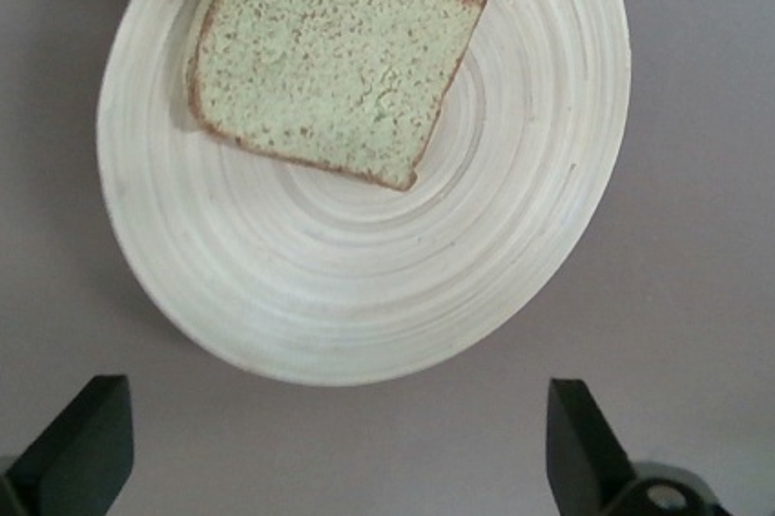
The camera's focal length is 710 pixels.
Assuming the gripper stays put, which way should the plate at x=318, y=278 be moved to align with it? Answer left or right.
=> right
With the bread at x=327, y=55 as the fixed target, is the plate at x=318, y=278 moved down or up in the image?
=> up
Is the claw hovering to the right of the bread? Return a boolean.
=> true
